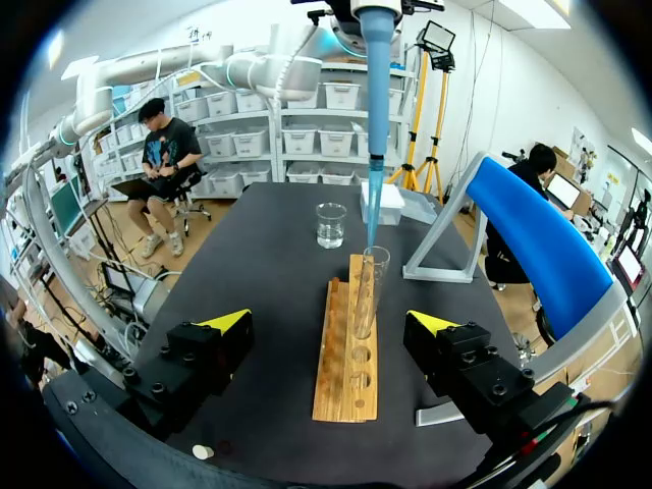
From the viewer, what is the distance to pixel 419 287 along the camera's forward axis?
389 millimetres

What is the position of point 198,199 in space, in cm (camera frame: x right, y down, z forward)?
(-159.2, -46.4, 221.7)

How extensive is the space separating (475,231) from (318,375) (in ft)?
1.182

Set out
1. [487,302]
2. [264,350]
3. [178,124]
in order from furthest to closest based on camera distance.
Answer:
[178,124] > [487,302] > [264,350]

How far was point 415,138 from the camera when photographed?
4.960ft

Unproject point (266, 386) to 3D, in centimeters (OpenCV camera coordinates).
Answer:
(-8.8, 20.7, 23.6)

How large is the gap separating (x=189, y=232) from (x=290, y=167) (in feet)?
3.924

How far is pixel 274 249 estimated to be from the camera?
1.549 feet

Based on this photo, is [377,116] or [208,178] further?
[208,178]

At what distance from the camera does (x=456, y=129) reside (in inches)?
74.65

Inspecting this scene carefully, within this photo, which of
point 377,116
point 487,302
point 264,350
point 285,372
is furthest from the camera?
point 487,302

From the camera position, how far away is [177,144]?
1122 mm

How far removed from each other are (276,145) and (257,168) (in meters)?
0.421

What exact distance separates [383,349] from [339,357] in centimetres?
7.1

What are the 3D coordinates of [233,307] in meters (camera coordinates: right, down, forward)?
(-0.171, 0.123, 0.340)

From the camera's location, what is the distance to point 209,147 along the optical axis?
180.2cm

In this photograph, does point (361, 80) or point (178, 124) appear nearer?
point (178, 124)

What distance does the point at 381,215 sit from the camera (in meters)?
0.547

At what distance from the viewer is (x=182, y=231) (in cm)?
172.2

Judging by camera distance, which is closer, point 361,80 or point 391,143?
point 361,80

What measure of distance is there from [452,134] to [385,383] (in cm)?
253.7

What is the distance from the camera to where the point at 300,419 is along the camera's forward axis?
0.202 m

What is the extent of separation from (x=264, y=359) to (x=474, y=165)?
16.92 inches
